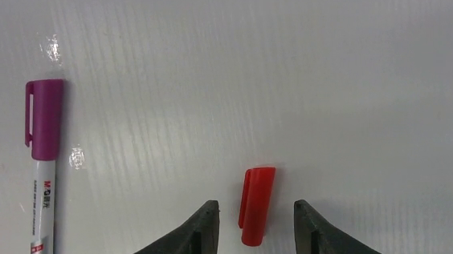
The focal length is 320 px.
The real width of the red cap is roughly 14 millimeters.
The actual length of the red cap is close to 41 millimeters.
The range from the camera to the red cap is 157 millimeters.
The direct distance between the purple-capped pen located at (43, 161) and the red cap located at (257, 205) works out to 113 millimeters.
